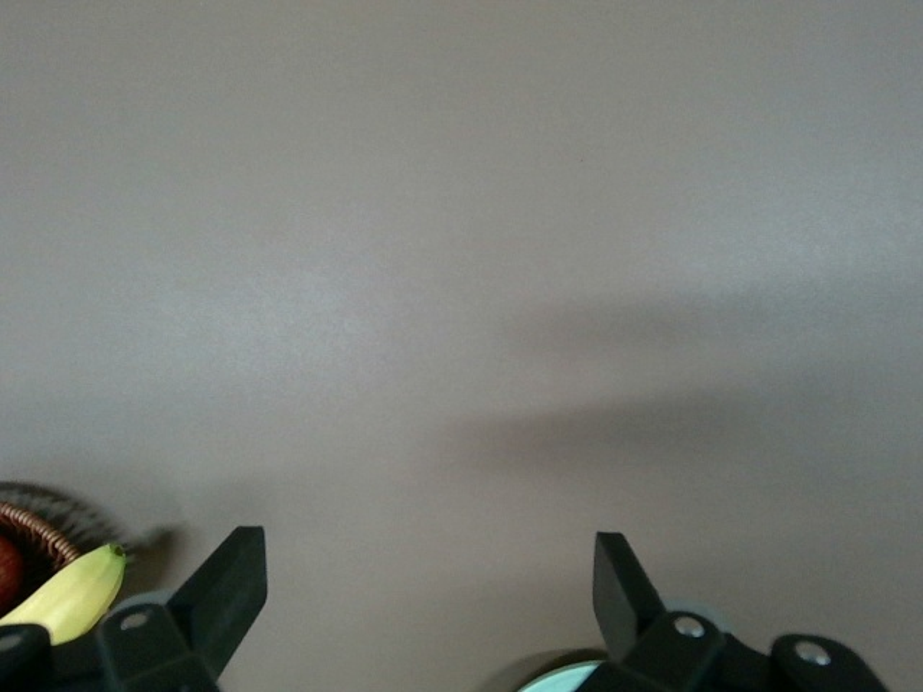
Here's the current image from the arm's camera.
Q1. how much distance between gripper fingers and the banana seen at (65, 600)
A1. About 285mm.

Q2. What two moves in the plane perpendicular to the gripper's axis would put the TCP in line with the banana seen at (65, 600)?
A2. Left: 223mm, down: 96mm.

